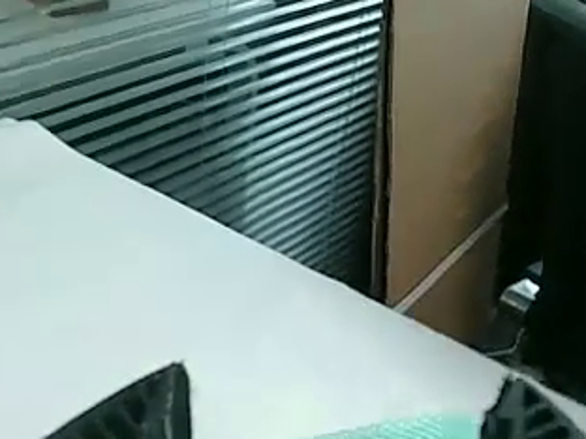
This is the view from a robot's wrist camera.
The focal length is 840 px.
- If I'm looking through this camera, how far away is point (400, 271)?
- 121.5 centimetres.
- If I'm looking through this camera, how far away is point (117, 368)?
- 49.2 centimetres.
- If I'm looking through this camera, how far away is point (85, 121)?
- 82.3 centimetres.
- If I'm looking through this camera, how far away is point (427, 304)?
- 132.2 centimetres.
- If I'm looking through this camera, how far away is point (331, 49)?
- 107.0 centimetres.
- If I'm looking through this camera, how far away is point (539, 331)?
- 69.4 centimetres.
